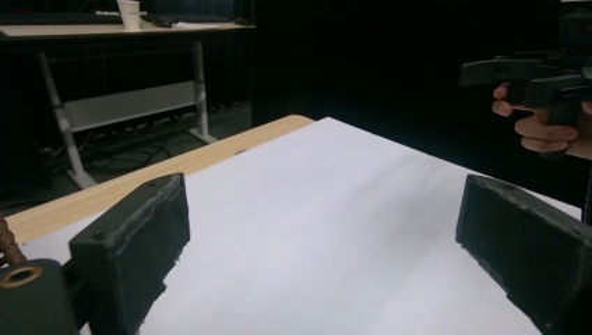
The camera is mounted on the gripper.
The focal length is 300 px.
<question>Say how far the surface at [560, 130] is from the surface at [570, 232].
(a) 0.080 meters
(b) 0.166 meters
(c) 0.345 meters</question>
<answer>(c)</answer>
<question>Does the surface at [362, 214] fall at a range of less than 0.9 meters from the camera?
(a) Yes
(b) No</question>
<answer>(a)</answer>
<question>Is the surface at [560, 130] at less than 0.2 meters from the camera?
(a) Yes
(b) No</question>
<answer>(b)</answer>
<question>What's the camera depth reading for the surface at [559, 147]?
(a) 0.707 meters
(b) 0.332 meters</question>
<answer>(b)</answer>
